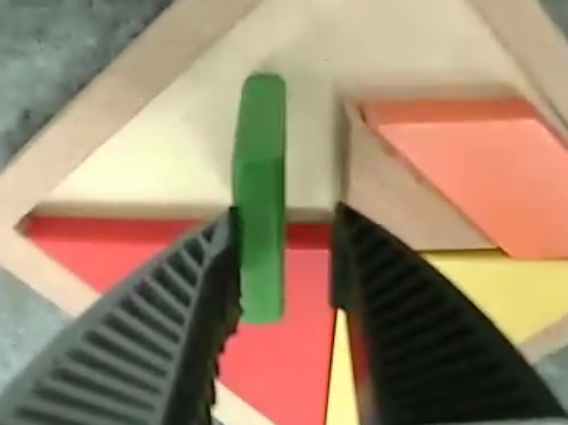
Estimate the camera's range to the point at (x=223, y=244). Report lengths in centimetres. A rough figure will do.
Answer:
12cm.
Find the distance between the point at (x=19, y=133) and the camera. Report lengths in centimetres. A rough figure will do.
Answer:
That's 15cm.
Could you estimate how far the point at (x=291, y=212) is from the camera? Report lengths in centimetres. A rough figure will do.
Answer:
The point at (x=291, y=212) sits about 16cm away.
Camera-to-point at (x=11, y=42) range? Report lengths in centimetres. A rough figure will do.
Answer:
It's roughly 14cm from the lens.
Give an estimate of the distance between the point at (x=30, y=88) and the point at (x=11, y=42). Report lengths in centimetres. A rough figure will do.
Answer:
Just about 1cm.
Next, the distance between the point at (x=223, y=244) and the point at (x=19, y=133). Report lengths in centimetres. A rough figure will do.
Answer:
That's roughly 7cm.
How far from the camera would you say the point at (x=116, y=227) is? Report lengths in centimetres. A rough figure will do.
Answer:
Roughly 16cm from the viewpoint.
